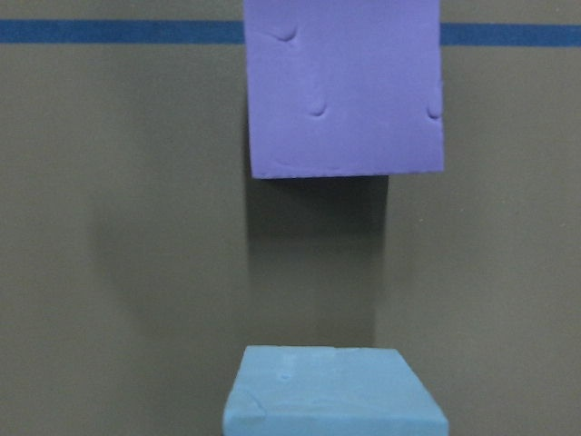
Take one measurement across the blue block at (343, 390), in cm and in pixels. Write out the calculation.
Physical size ≈ 5.7 cm
Opposite edges: (231, 390), (427, 390)
Apparent size = 427 - 231 = 196 px
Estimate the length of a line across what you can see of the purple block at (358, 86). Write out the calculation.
Physical size ≈ 6.0 cm
Opposite edges: (247, 89), (441, 84)
Apparent size = √((441 - 247)² + (89 - 84)²) = 194 px
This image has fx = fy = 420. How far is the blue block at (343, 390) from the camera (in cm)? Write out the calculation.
Distance = focal length × physical size / apparent size = 420 × 5.7 / 196 = 12.2 cm
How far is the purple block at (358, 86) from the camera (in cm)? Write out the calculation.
Distance = focal length × physical size / apparent size = 420 × 6.0 / 194 = 13.0 cm
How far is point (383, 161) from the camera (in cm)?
13.2
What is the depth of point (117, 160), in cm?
18.5
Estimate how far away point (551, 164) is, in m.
0.20
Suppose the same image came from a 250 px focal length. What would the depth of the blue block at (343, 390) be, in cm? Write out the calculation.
Distance = focal length × physical size / apparent size = 250 × 5.7 / 196 = 7.3 cm
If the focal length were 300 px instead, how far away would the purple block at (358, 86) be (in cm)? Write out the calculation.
Distance = focal length × physical size / apparent size = 300 × 6.0 / 194 = 9.3 cm
